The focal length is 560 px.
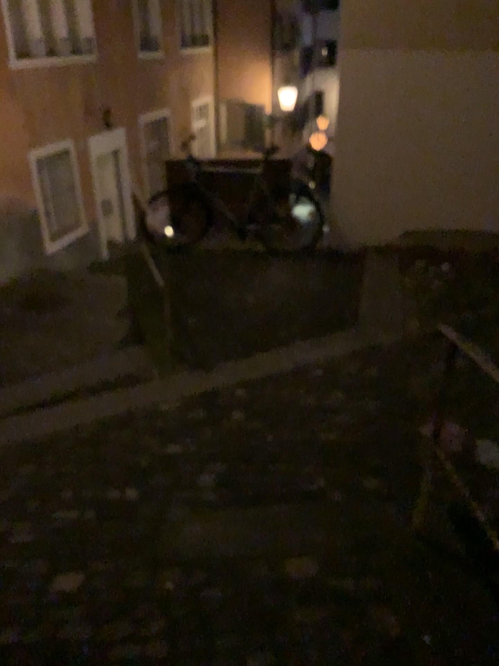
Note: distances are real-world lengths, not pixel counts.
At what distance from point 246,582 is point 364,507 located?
24.1 inches

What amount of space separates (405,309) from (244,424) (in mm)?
1873

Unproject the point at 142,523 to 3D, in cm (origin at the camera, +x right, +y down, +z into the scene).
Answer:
(-41, 76, 216)

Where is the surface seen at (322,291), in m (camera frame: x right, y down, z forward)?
(0.64, -0.30, 4.84)

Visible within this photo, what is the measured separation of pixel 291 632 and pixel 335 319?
9.25 ft

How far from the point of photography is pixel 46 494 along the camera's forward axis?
239 cm

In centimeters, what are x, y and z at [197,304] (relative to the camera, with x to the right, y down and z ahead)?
(-43, -18, 470)

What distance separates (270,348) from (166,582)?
2172 millimetres

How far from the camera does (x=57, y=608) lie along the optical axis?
172cm

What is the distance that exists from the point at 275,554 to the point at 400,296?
2953mm

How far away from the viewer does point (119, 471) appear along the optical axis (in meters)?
2.56

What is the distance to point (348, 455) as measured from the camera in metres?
2.65

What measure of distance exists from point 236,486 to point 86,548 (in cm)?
67

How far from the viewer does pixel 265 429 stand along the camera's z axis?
2.88m

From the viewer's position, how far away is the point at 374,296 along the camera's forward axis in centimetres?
449

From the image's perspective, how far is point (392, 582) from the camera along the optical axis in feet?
5.77

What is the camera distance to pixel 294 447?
8.91 feet

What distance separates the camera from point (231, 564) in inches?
74.0
